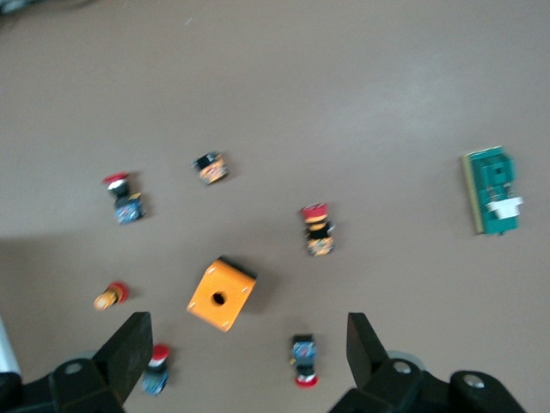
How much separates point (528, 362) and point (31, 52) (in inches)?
37.02

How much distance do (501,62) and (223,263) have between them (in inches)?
19.72

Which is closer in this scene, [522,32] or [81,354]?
[522,32]

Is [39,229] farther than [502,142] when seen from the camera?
Yes

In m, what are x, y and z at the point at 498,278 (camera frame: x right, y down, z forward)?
(0.341, 0.105, 0.508)

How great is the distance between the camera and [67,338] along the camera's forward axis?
60.7 centimetres

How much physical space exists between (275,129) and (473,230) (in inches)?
13.36

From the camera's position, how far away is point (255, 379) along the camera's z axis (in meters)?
0.58

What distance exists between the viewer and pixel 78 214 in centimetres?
57.1

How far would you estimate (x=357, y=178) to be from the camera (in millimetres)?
511

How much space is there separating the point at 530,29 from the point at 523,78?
0.211 ft

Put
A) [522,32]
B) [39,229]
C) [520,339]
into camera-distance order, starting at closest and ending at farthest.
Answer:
1. [522,32]
2. [520,339]
3. [39,229]

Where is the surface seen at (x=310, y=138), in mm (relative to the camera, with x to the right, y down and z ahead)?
(51, -110, 511)

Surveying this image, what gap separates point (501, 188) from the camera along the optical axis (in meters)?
0.46

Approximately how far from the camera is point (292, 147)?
1.691 feet

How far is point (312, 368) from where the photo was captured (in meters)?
0.54

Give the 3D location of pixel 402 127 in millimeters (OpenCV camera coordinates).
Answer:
(186, -123, 494)

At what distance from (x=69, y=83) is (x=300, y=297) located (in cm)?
51.6

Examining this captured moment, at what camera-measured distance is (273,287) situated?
550 millimetres

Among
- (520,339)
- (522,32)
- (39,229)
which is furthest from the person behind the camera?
(39,229)

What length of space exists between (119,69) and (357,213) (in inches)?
17.36

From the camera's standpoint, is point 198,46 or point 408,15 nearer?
point 408,15

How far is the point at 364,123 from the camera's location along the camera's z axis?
49.9 cm
